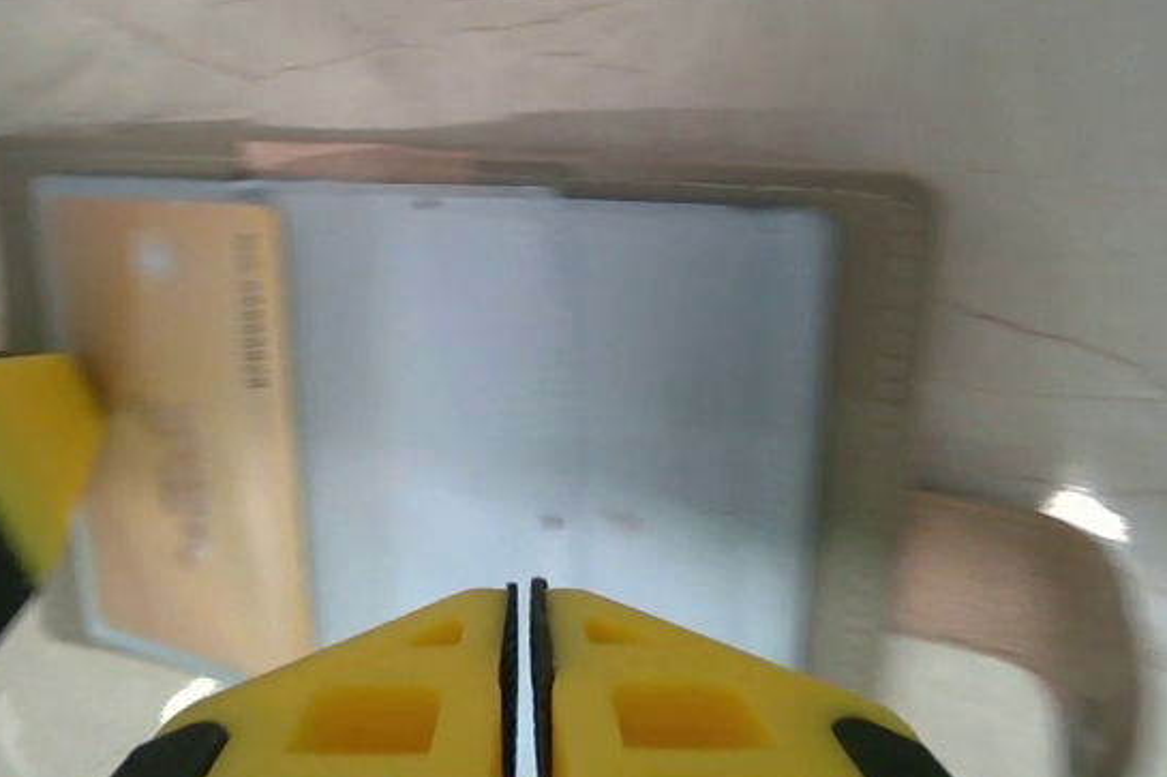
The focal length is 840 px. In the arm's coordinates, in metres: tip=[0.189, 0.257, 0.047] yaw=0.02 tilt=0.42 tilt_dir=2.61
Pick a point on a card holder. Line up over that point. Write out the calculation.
Card holder: pixel (564, 379)
Going straight down, the gripper lands at: (604, 500)
Error right in the picture ~ -0.007 m
Error up in the picture ~ 0.018 m
Picture right, in the arm's axes = (cos(yaw), sin(yaw)) = (cos(0.02), sin(0.02)) = (1.000, 0.020)
Picture up, in the arm's axes = (-sin(yaw), cos(yaw)) = (-0.020, 1.000)
Move = error right * picture right + error up * picture up = -0.007 * (1.000, 0.020) + 0.018 * (-0.020, 1.000) = (-0.007, 0.018) m
Target = tip + move = (0.189, 0.257) + (-0.007, 0.018) = (0.182, 0.275) m
Length of the move = sqrt((-0.007)**2 + 0.018**2) = 0.019 m
Lined up before moving (within 0.02 m)? 0.019 < 0.02, so yes
